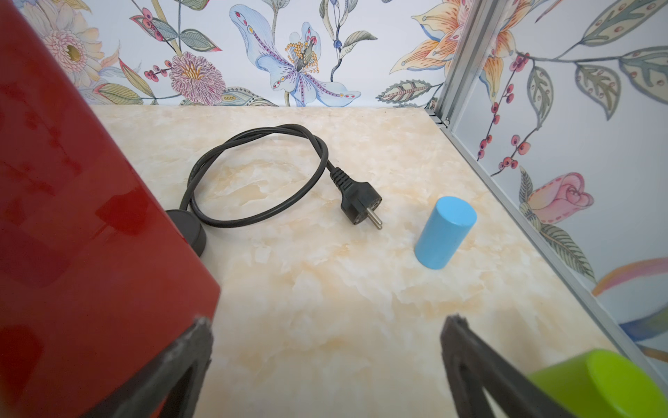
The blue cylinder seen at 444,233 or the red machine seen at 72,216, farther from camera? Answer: blue cylinder
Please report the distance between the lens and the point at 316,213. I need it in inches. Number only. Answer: 10
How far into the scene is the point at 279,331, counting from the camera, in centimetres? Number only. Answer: 17
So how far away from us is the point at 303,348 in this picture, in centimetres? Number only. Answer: 16
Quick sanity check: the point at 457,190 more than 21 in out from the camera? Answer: No
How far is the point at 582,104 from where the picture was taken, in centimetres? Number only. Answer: 26
